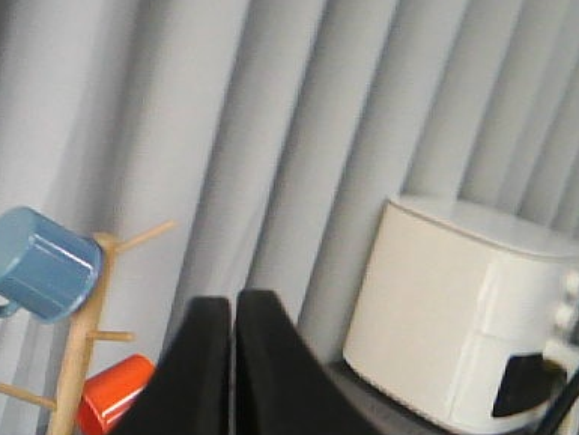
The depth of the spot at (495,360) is 99.5 cm.
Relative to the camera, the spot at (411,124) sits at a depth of 97.7 cm.
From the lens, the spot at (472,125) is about 106.2 cm away.
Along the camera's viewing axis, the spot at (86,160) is 68.4 cm out.
